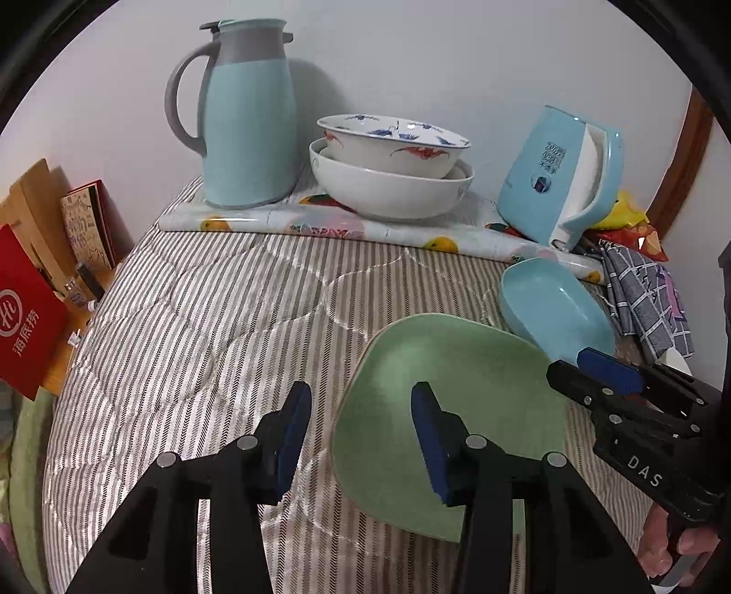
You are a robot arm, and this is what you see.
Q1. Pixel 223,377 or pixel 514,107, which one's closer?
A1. Pixel 223,377.

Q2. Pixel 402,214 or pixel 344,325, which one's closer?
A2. Pixel 344,325.

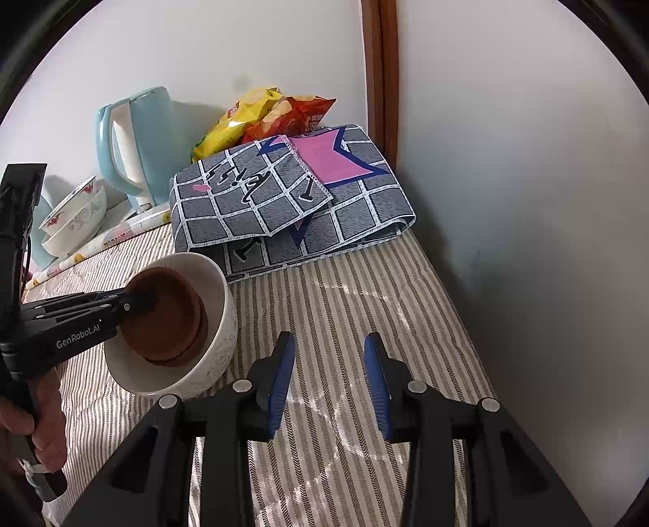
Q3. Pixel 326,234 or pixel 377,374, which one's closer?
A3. Pixel 377,374.

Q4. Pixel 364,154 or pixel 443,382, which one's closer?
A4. Pixel 443,382.

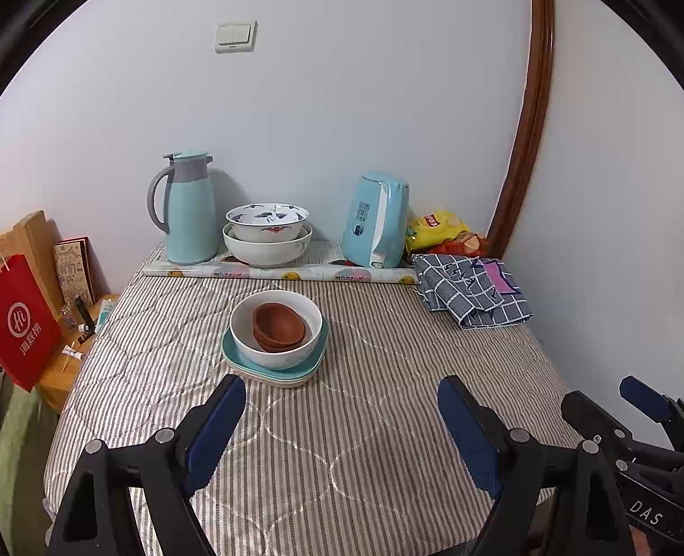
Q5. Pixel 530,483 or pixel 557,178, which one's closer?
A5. Pixel 530,483.

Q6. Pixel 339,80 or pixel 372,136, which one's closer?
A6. Pixel 339,80.

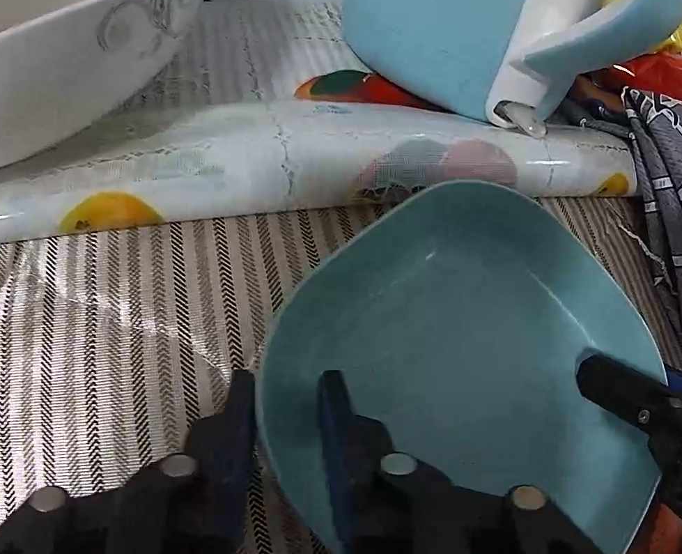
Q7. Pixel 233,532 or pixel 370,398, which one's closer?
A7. Pixel 233,532.

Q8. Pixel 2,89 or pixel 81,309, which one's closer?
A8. Pixel 2,89.

